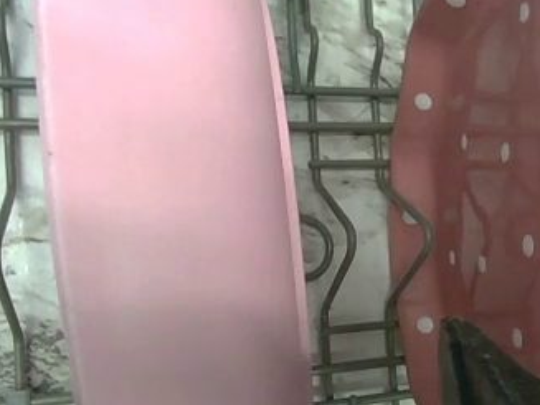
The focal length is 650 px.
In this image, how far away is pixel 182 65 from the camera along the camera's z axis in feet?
0.249

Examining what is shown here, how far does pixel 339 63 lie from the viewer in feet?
0.943

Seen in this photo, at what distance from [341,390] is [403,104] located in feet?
0.402

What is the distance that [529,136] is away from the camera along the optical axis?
18.7 cm

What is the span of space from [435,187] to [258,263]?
194mm

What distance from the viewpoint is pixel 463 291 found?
23.9 cm

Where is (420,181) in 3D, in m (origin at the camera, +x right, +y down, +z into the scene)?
(0.063, -0.009, 0.268)

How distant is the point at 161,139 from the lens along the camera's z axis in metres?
0.074

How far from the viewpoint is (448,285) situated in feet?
0.830

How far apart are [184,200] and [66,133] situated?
1.4 cm

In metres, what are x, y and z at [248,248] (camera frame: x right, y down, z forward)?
(-0.002, 0.006, 0.079)

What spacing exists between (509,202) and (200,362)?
15.3cm

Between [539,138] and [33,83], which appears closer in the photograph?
[539,138]

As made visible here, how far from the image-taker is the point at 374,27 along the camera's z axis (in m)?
0.289

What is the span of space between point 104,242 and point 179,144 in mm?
14

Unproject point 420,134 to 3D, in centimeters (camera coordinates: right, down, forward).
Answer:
(6.2, -2.8, 26.4)

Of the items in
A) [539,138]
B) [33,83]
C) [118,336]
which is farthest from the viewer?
[33,83]

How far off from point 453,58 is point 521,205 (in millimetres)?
71

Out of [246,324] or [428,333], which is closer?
[246,324]

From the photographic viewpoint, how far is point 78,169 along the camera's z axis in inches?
2.72

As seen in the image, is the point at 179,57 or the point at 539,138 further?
the point at 539,138

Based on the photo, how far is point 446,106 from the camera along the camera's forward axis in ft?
0.816

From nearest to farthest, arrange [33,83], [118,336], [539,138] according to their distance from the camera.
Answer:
[118,336] → [539,138] → [33,83]
